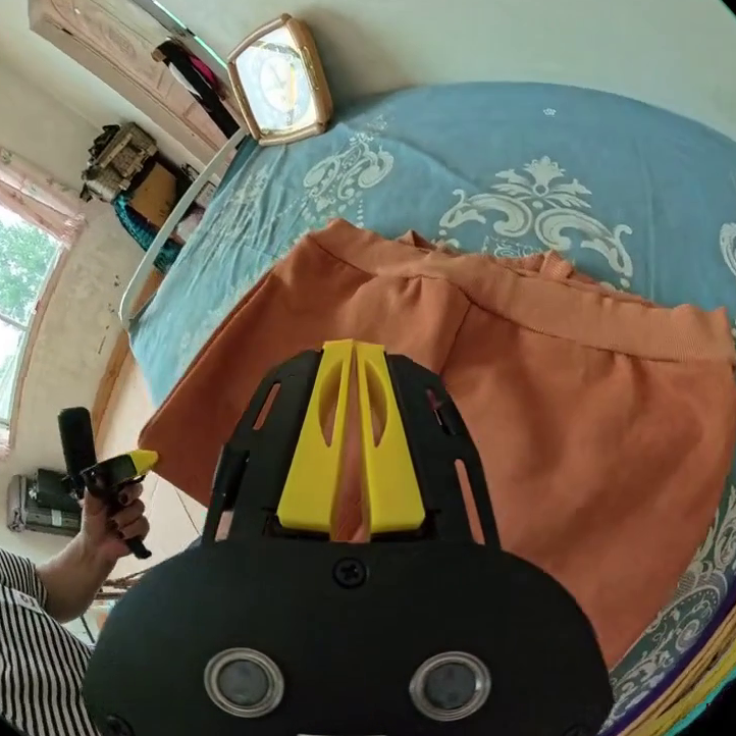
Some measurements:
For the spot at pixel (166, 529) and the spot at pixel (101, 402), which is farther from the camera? spot at pixel (101, 402)
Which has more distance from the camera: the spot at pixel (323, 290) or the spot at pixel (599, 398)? spot at pixel (323, 290)
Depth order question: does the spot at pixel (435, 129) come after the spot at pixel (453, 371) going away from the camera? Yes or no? Yes
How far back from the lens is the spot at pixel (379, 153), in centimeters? 51.3
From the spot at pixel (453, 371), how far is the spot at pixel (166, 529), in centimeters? 208.2
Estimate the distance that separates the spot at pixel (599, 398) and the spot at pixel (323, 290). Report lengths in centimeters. 35.2
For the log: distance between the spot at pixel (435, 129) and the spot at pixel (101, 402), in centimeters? 431.1
